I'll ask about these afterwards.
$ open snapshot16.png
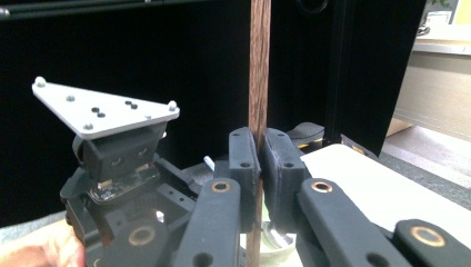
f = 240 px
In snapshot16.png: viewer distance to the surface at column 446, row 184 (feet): 4.3
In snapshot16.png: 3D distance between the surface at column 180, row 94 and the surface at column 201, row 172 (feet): 1.7
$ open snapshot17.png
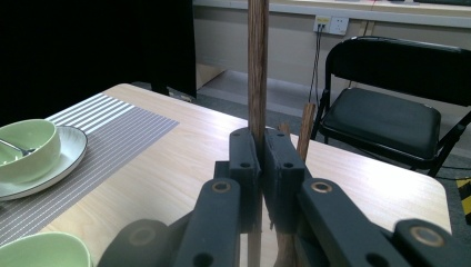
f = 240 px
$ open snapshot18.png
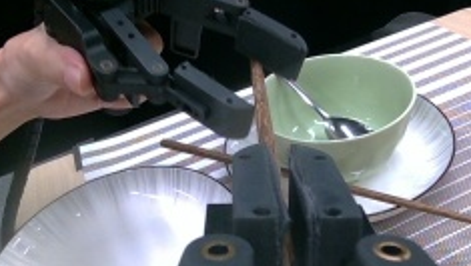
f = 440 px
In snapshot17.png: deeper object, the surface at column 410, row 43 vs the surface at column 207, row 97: surface at column 207, row 97
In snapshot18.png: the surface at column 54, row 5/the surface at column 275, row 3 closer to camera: surface at column 54, row 5
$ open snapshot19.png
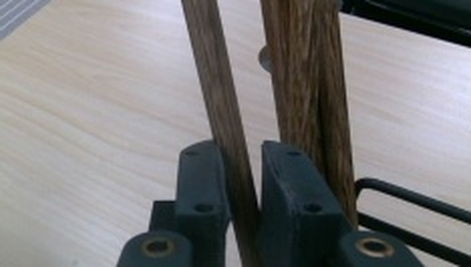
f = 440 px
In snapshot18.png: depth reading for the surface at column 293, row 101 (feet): 1.2
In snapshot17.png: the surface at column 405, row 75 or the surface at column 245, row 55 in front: surface at column 405, row 75
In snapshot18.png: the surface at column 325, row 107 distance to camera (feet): 1.2
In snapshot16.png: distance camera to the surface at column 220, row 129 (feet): 4.9
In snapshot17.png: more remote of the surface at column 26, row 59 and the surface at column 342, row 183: surface at column 26, row 59
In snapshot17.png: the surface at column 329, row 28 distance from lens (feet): 4.2
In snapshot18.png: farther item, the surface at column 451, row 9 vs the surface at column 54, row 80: surface at column 451, row 9
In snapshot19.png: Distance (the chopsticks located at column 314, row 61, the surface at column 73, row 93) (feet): 1.0
